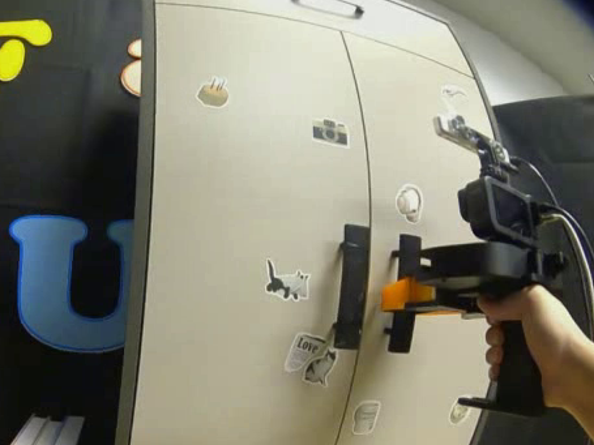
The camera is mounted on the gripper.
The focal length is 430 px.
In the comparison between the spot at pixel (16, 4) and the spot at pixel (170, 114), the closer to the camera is the spot at pixel (170, 114).
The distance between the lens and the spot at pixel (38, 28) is 79.5 cm.
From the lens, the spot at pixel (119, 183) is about 80.7 cm away.
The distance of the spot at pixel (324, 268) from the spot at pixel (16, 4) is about 101.2 cm.
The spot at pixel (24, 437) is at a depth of 42.4 cm.
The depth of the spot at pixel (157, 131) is 44.4 cm.
